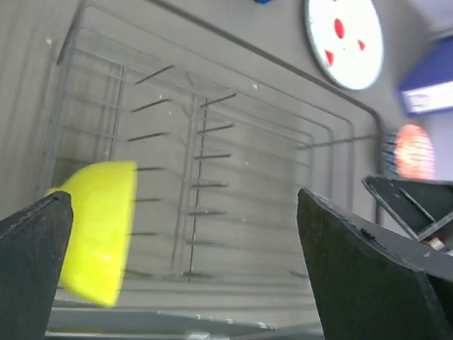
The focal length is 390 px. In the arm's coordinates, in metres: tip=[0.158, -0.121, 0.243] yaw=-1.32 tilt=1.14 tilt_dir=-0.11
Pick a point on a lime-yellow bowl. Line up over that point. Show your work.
Lime-yellow bowl: pixel (99, 229)
Spot straight below the gripper: (24, 204)
Gap right in the image ≈ 0.017 m
Gap up in the image ≈ -0.017 m
Image right, in the arm's axes = (cos(yaw), sin(yaw)) = (cos(-1.32), sin(-1.32)) = (0.248, -0.969)
Image up, in the arm's axes = (-sin(yaw), cos(yaw)) = (0.969, 0.248)
Move = gap right × image right + gap up × image up = 0.017 × (0.248, -0.969) + (-0.017) × (0.969, 0.248) = (-0.012, -0.021) m
New position = tip + move = (0.158, -0.121) + (-0.012, -0.021) = (0.146, -0.142) m
Length of the move = √((-0.012)² + (-0.021)²) = 0.024 m
Lined up before the move (within 0.02 m)? 0.024 ≥ 0.02, so no
